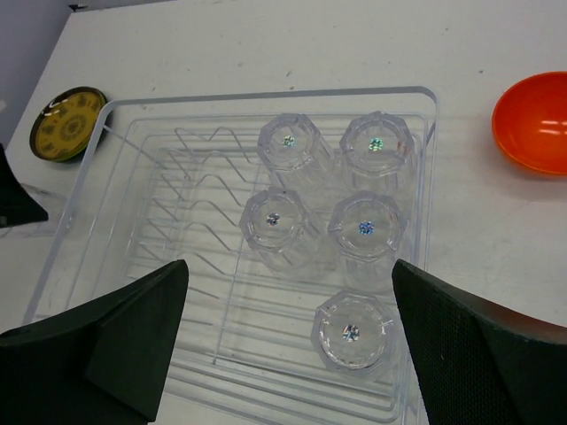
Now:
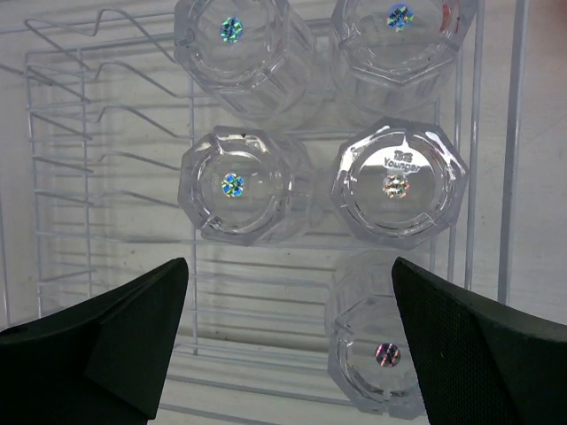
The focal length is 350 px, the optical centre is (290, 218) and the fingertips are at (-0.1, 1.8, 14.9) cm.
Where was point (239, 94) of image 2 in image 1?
[286, 173]
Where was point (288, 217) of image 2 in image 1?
[301, 241]
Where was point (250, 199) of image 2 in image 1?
[281, 229]
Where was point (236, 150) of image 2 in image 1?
[278, 200]
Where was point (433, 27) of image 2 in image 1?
[392, 150]
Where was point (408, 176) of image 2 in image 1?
[374, 223]
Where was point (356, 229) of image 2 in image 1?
[341, 253]
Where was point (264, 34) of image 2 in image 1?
[305, 144]
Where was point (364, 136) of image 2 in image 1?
[351, 200]
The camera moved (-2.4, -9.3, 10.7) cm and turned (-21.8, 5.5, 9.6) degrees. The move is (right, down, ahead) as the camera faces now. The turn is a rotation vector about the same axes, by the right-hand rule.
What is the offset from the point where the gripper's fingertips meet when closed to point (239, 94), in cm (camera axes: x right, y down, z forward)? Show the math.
Match in image 1: (286, 173)
Lens distortion: small
Without the rotation = (286, 173) rotated by (21.8, -5.5, -9.6) degrees = (228, 27)
Disparity in y = 27 - 94 = -67 px
Pixels from centre = 27 - 218 = -191 px
Depth = (focal length · move down - pixels from centre · move ahead) / disparity = (350 · (-9.3) - (-191) · 10.7) / (-67) = (-3255 - (-2043.7)) / (-67) = -1211.3 / (-67) = 18.1 cm
Right of the camera = (x - centre x) · depth / focal length = (239 - 290) · 18.1 / 350 = -2.6 cm
Down from the camera = (y - centre y) · depth / focal length = (94 - 218) · 18.1 / 350 = -6.4 cm
Offset = (right, down, depth) - fingertips = (-2.6, -6.4, 18.1) - (-0.1, 1.8, 14.9) = (-2.5, -8.2, 3.2) cm
Would the fingertips close on that exact spot? no
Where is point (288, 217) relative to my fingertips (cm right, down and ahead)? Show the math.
Match in image 1: (301, 241)
Lens distortion: small
Without the rotation = (301, 241) rotated by (21.8, -5.5, -9.6) degrees = (259, 105)
Disparity in y = 105 - 217 = -112 px
Pixels from centre = 105 - 218 = -113 px
Depth = (focal length · move down - pixels from centre · move ahead) / disparity = (350 · (-9.3) - (-113) · 10.7) / (-112) = (-3255 - (-1209.1)) / (-112) = -2045.9 / (-112) = 18.3 cm
Right of the camera = (x - centre x) · depth / focal length = (288 - 290) · 18.3 / 350 = -0.1 cm
Down from the camera = (y - centre y) · depth / focal length = (217 - 218) · 18.3 / 350 = -0.1 cm
Offset = (right, down, depth) - fingertips = (-0.1, -0.1, 18.3) - (-0.1, 1.8, 14.9) = (0.0, -1.9, 3.4) cm
Would the fingertips close on that exact spot? no
